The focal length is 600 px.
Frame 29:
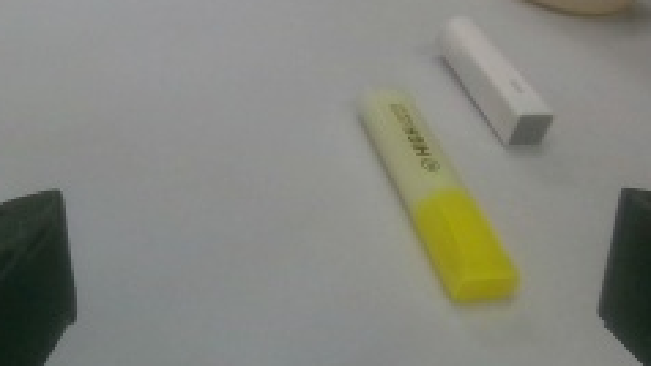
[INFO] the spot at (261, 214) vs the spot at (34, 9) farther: the spot at (34, 9)
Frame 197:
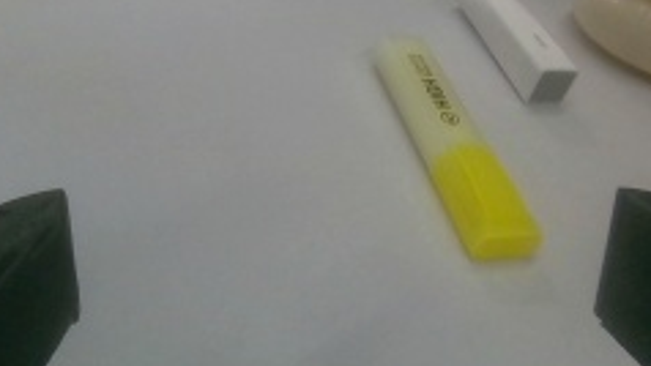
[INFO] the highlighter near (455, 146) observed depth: 8.5 in
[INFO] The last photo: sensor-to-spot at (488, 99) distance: 10.5 in
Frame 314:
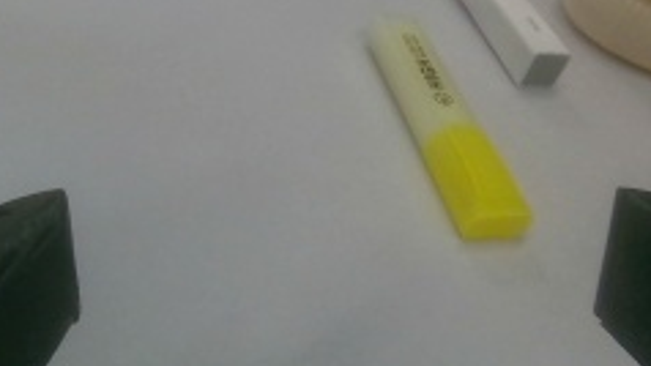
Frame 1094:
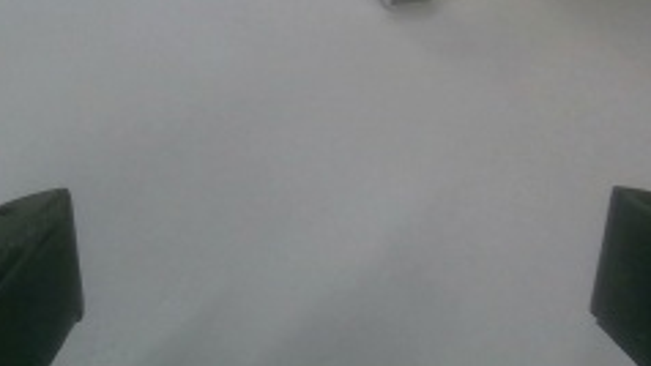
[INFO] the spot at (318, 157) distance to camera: 6.5 in
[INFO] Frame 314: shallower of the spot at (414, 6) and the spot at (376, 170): the spot at (376, 170)
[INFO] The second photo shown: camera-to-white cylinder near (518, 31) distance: 10.9 in
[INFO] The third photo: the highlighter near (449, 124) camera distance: 8.5 in
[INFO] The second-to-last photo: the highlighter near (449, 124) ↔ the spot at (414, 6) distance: 4.4 in
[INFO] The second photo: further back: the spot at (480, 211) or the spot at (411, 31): the spot at (411, 31)
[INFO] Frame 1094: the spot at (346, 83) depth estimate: 7.3 in
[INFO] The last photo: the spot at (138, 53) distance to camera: 7.1 in
